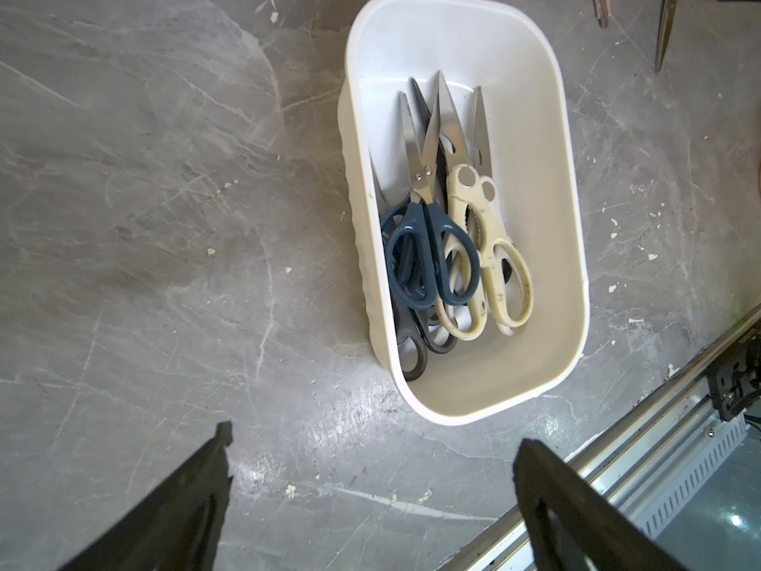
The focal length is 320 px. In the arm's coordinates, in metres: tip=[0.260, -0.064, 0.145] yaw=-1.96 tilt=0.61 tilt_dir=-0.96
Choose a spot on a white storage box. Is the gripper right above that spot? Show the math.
White storage box: at (479, 40)
Spot straight below the gripper: (301, 361)
Error right in the image ≈ 0.121 m
Error up in the image ≈ 0.214 m
Image right, in the arm's axes = (cos(yaw), sin(yaw)) = (cos(-1.96), sin(-1.96)) = (-0.379, -0.925)
Image up, in the arm's axes = (-sin(yaw), cos(yaw)) = (0.925, -0.379)
Move = error right · image right + error up · image up = 0.121 · (-0.379, -0.925) + 0.214 · (0.925, -0.379) = (0.152, -0.193) m
New position = tip + move = (0.260, -0.064) + (0.152, -0.193) = (0.412, -0.257) m
Distance to move = √(0.152² + (-0.193)²) = 0.246 m
Lined up (within 0.02 m)? 0.246 ≥ 0.02, so no
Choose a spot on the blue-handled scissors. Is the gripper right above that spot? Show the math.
Blue-handled scissors: at (425, 224)
Spot straight below the gripper: (301, 361)
Error right in the image ≈ 0.082 m
Error up in the image ≈ 0.089 m
Image right, in the arm's axes = (cos(yaw), sin(yaw)) = (cos(-1.96), sin(-1.96)) = (-0.379, -0.925)
Image up, in the arm's axes = (-sin(yaw), cos(yaw)) = (0.925, -0.379)
Move = error right · image right + error up · image up = 0.082 · (-0.379, -0.925) + 0.089 · (0.925, -0.379) = (0.051, -0.110) m
New position = tip + move = (0.260, -0.064) + (0.051, -0.110) = (0.311, -0.174) m
Distance to move = √(0.051² + (-0.110)²) = 0.121 m
Lined up (within 0.02 m)? 0.121 ≥ 0.02, so no
